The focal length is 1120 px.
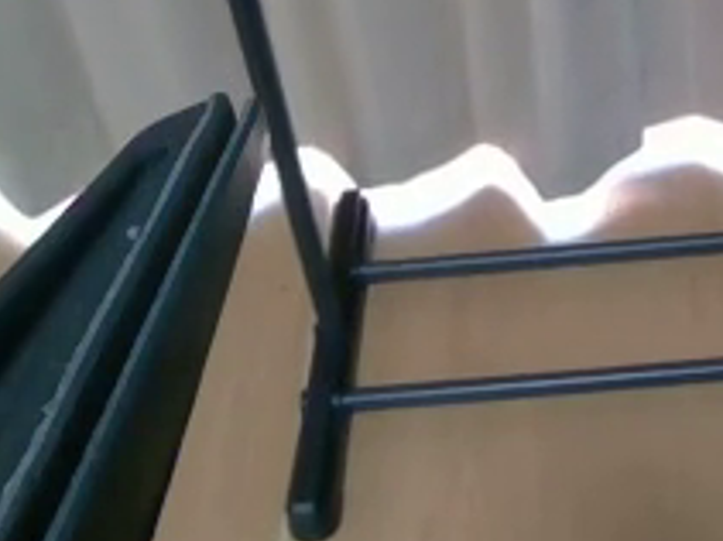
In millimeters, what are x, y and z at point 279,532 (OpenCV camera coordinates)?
(-61, 213, 969)

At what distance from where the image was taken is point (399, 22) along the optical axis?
1092mm

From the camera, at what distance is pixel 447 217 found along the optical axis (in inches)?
47.52

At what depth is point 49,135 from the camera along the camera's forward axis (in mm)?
1237

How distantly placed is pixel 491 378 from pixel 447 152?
30.1 cm

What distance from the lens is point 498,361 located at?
1049 mm

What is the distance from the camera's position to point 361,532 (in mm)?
949

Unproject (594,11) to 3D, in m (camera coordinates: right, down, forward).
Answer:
(0.222, -0.248, 1.036)

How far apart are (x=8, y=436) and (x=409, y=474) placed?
0.84m

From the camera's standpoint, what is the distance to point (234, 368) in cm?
110.9

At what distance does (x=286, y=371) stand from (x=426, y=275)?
0.548ft

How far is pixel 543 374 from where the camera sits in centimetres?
100.5

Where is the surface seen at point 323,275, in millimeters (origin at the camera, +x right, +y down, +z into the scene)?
(-29, 3, 1023)

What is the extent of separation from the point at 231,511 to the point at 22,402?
0.86m

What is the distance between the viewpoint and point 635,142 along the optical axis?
45.59 inches

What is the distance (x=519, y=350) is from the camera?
3.445 ft
